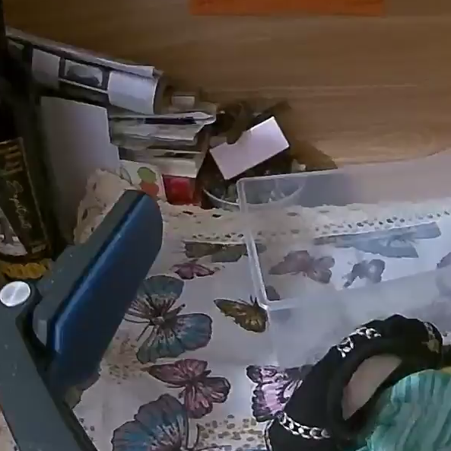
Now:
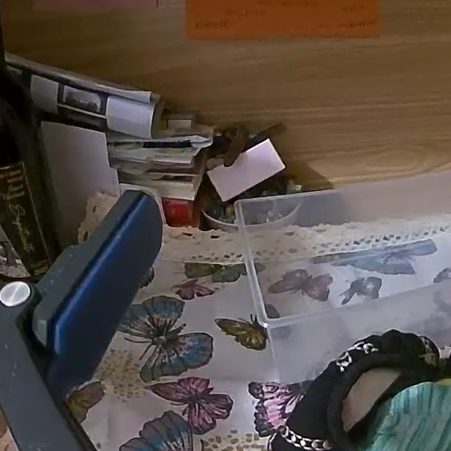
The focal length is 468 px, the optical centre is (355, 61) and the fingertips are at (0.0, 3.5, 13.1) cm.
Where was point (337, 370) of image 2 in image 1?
[338, 356]
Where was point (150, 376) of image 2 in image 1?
[147, 357]
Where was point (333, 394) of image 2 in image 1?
[333, 381]
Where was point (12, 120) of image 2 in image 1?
[10, 97]
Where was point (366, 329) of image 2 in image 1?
[368, 313]
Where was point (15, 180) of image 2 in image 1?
[13, 156]
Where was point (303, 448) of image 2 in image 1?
[300, 435]
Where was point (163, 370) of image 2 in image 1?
[161, 351]
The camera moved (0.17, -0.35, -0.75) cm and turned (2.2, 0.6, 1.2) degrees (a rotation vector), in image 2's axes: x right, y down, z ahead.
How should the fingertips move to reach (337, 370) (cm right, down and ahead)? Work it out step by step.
Match in image 1: (338, 356)
Lens distortion: too large to triangulate
Depth ≈ 18.4 cm
Right of the camera ≈ -0.8 cm
Down from the camera ≈ 14.5 cm
Offset = (right, down, depth) − fingertips = (-0.8, 14.5, 18.4) − (0.0, 3.5, 13.1) = (-0.8, 11.0, 5.3) cm
Would the fingertips close on that exact spot? no
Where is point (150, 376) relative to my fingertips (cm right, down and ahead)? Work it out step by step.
Match in image 1: (147, 357)
Lens distortion: too large to triangulate
Depth ≈ 24.8 cm
Right of the camera ≈ -14.3 cm
Down from the camera ≈ 22.0 cm
Offset = (right, down, depth) − fingertips = (-14.3, 22.0, 24.8) − (0.0, 3.5, 13.1) = (-14.3, 18.5, 11.7) cm
Would the fingertips close on that exact spot? no
